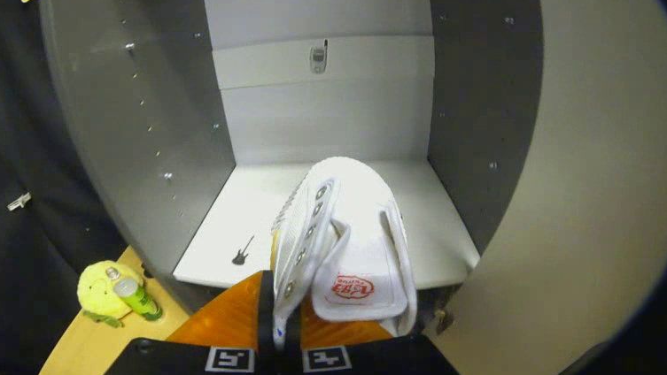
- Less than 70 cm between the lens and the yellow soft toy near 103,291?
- yes
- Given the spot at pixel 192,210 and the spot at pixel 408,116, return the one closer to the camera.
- The spot at pixel 192,210, it seems.
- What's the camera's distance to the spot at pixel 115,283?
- Depth: 42.0 cm.
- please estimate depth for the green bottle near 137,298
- That's 43.8 cm.
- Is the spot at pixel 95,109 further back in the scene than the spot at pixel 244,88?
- no
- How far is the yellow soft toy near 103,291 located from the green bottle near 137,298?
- It's about 9.8 cm.
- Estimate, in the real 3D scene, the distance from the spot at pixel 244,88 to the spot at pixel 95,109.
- The distance is about 28.8 cm.
